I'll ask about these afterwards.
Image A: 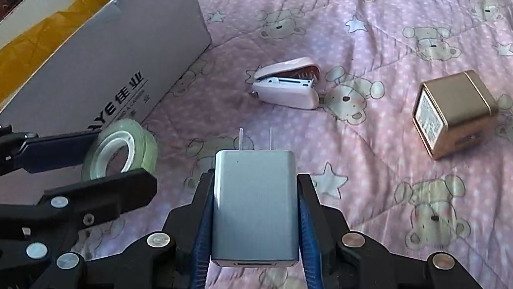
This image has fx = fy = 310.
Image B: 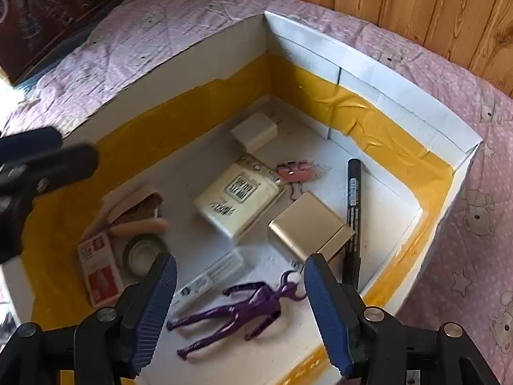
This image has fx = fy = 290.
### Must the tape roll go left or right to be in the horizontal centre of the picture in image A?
Right

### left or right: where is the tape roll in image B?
Left

